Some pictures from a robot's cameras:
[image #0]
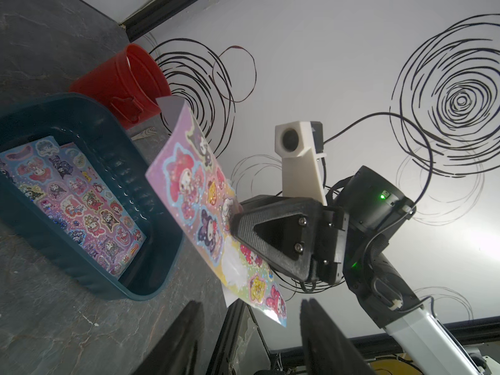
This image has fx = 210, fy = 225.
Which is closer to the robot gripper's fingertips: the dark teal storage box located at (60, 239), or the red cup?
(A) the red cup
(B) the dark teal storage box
B
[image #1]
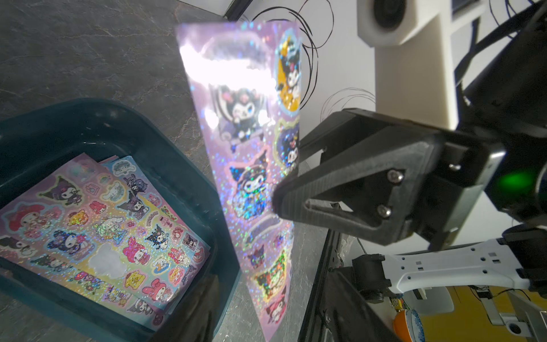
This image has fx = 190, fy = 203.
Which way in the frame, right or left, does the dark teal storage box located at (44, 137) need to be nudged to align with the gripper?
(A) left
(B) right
B
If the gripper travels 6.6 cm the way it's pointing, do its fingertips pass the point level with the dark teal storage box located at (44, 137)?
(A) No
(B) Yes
A
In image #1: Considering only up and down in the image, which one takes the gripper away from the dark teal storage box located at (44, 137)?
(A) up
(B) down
B
